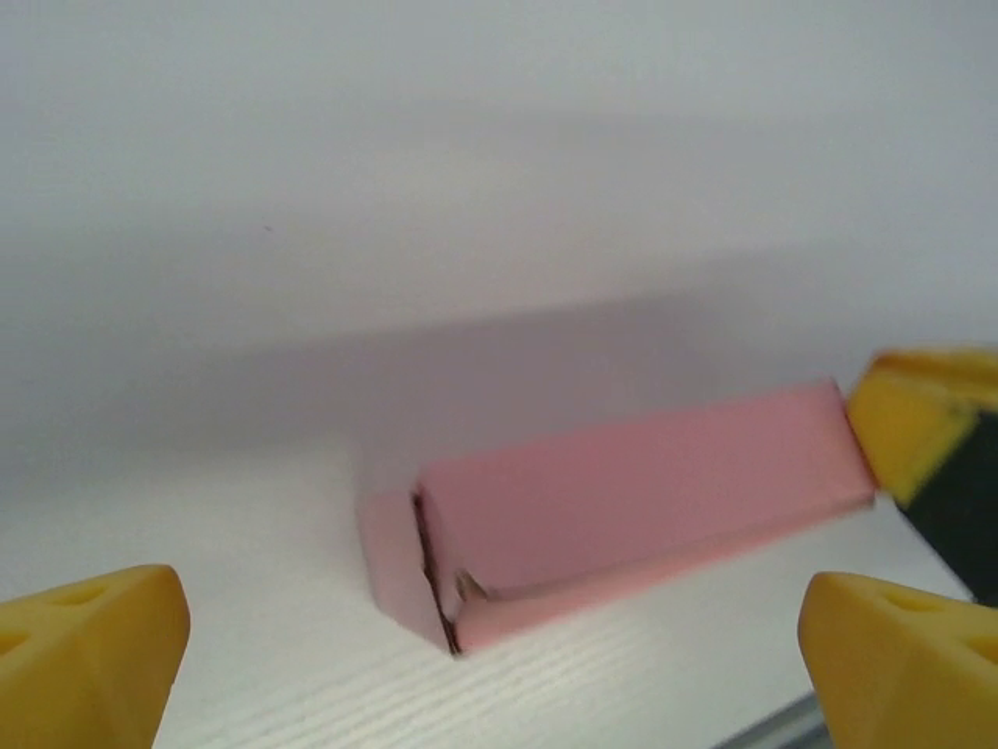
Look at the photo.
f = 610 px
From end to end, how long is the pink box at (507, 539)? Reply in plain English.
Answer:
The estimate for the length of the pink box at (507, 539) is 0.178 meters.
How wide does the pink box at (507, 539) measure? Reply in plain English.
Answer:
The physical width of the pink box at (507, 539) comes out to 0.046 meters.
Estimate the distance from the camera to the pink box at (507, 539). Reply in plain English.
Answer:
The picture puts the pink box at (507, 539) at a depth of 0.151 meters.
